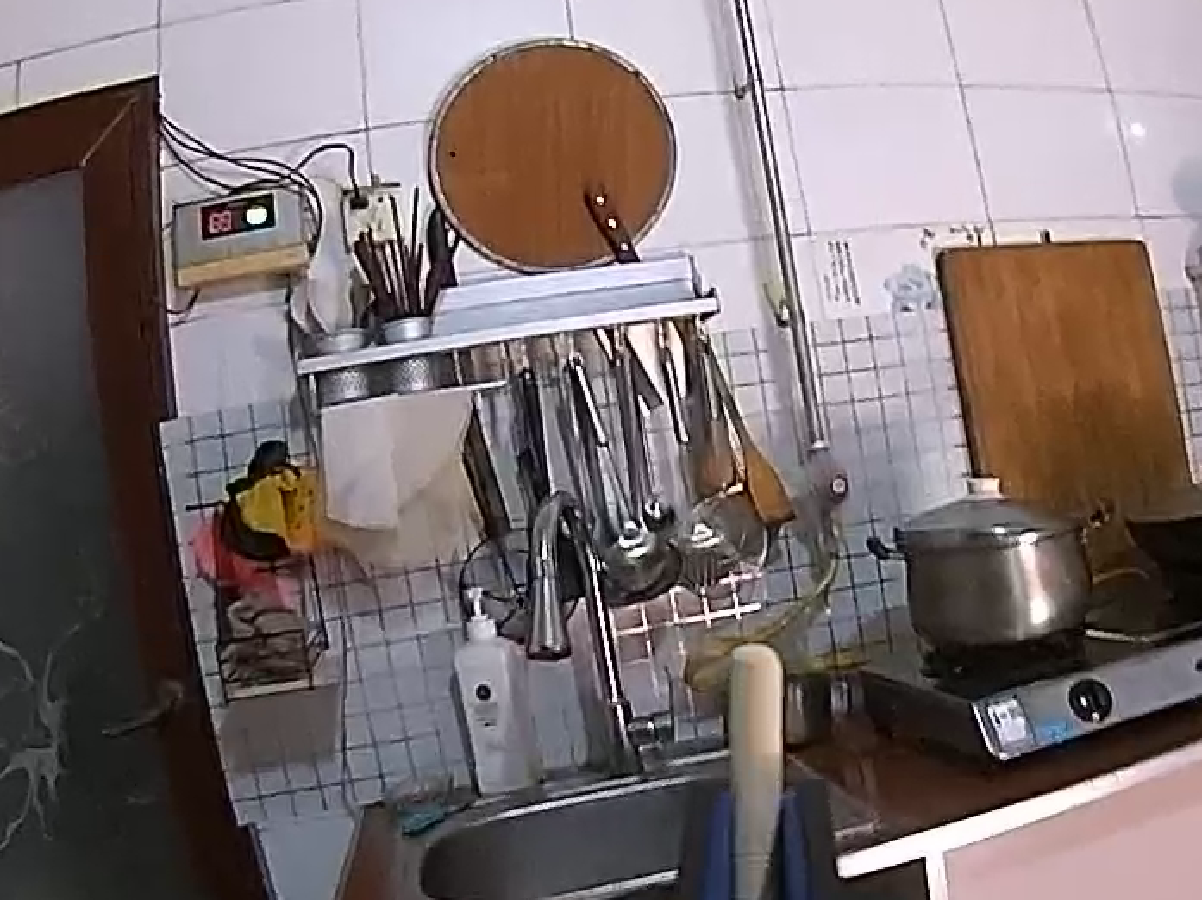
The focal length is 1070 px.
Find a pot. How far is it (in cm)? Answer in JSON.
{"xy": [999, 571], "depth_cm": 126.4}
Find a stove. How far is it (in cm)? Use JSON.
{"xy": [1152, 649], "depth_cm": 123.4}
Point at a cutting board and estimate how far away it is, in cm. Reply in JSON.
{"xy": [1056, 330], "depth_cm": 171.6}
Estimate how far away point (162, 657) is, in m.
1.362
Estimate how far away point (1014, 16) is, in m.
1.738
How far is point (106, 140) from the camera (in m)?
1.322
